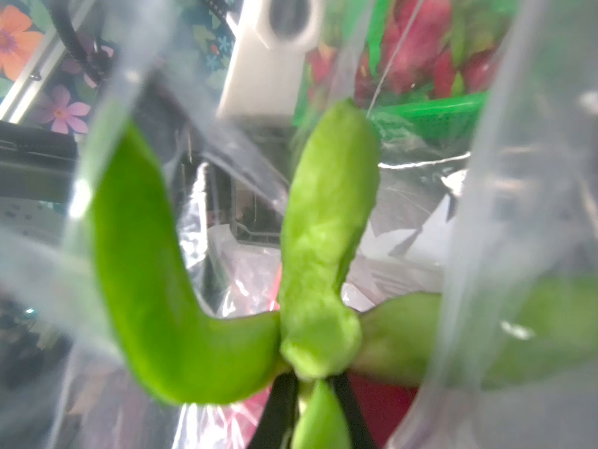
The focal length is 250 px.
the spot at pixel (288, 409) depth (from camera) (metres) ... 0.07
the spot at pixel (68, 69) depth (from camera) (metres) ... 0.51
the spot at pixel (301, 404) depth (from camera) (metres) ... 0.07
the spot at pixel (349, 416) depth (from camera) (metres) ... 0.06
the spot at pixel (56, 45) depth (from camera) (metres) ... 0.47
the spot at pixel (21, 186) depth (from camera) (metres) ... 0.21
